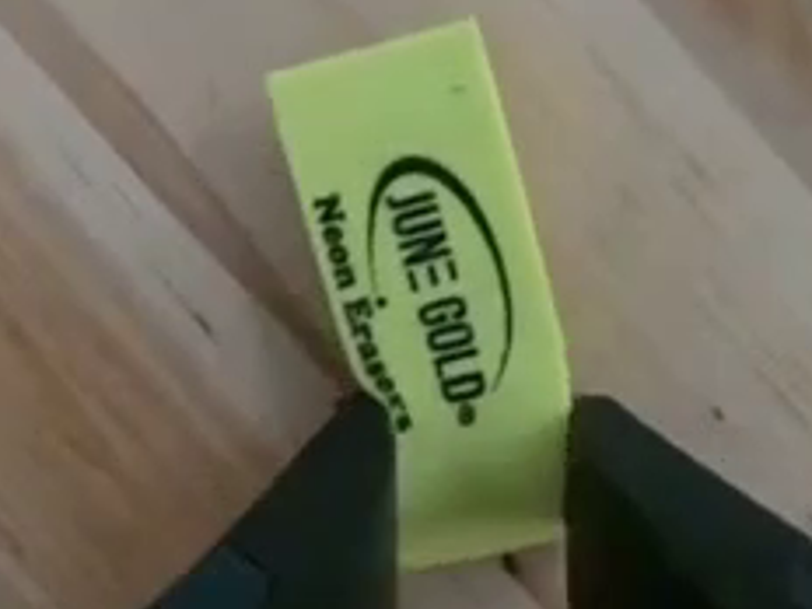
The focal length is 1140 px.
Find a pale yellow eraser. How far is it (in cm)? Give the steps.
Pixel: (393, 117)
Opposite edges: (370, 50), (510, 549)
Size in pixels = sqrt((510 - 370)^2 + (549 - 50)^2) = 518 px
Real size: about 4.5 cm
Depth = focal length * real size / size in pixels = 1140 * 4.5 / 518 = 9.9 cm
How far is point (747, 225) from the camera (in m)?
0.102
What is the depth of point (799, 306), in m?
0.103
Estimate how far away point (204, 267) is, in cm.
10.7
